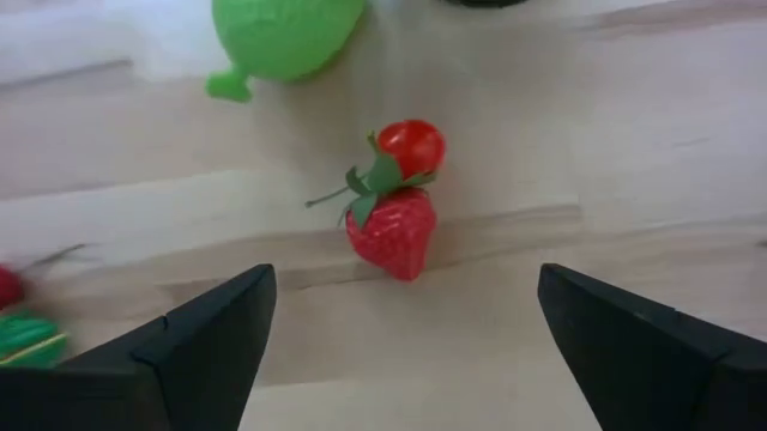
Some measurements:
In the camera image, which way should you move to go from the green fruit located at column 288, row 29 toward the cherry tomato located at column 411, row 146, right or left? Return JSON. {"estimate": "right"}
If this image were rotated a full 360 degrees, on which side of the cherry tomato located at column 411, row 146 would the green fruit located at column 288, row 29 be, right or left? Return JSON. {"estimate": "left"}
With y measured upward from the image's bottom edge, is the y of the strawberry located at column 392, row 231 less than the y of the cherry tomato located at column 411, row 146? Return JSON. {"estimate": "yes"}
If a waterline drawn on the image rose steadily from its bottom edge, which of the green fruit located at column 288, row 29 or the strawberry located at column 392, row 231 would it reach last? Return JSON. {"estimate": "the green fruit"}
